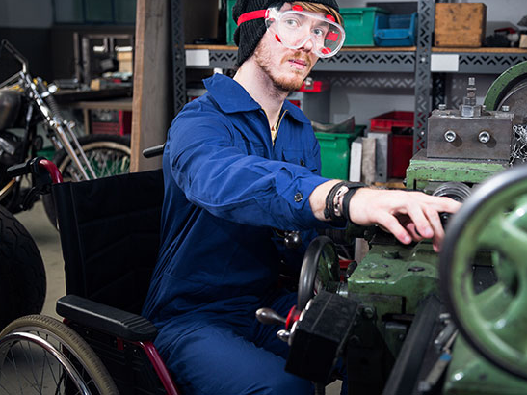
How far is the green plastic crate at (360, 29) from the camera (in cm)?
294.1
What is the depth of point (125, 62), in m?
5.621
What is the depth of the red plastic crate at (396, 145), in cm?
315.8
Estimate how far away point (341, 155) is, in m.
3.104
